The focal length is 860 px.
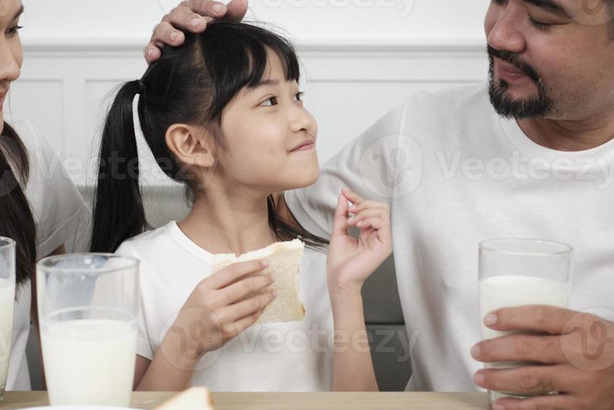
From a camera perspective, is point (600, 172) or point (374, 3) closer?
point (600, 172)

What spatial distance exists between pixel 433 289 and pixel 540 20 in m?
0.53

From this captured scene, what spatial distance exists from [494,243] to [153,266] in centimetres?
70

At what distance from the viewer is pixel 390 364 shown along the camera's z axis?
76.7 inches

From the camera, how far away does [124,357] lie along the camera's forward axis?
0.97m

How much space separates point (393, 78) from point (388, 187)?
1.75 m

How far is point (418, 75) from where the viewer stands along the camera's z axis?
3.43 metres

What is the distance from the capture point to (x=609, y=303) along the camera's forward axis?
1.59 metres

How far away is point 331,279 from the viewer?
1434 millimetres

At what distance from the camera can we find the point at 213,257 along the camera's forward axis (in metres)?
1.58

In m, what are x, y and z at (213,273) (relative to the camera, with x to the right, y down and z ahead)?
(-0.14, 0.10, 1.24)

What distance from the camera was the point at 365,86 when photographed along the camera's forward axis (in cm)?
344

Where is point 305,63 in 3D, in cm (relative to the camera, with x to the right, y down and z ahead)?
(-1, -56, 340)

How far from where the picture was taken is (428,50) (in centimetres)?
339

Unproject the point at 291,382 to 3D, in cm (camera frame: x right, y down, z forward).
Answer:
(-3, 32, 156)

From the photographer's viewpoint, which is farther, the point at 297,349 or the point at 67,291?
the point at 297,349

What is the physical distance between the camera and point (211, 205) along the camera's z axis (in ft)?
5.39

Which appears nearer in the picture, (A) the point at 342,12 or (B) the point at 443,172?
(B) the point at 443,172

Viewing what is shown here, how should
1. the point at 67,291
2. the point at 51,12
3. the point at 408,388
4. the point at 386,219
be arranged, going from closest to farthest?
the point at 67,291 → the point at 386,219 → the point at 408,388 → the point at 51,12

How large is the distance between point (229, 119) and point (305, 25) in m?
1.91

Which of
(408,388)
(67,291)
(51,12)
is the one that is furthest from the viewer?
(51,12)

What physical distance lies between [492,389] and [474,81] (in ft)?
8.10

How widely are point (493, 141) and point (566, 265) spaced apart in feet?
2.12
